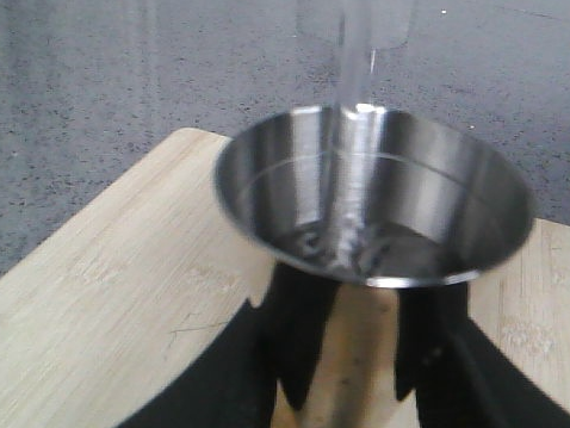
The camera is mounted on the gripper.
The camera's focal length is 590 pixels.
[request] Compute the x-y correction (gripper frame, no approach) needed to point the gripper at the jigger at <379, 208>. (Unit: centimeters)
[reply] right 0.6, then up 2.4
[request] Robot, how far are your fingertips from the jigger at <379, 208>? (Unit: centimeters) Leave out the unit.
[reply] 2.6
